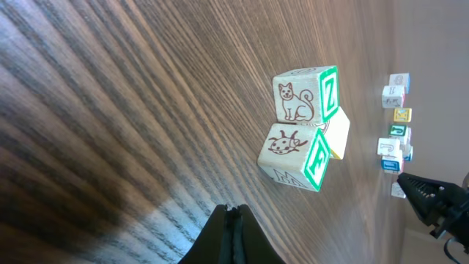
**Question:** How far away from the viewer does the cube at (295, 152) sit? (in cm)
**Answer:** Looks like 13.2cm.

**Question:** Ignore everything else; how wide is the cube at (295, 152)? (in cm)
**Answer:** That'd be about 4.1cm.

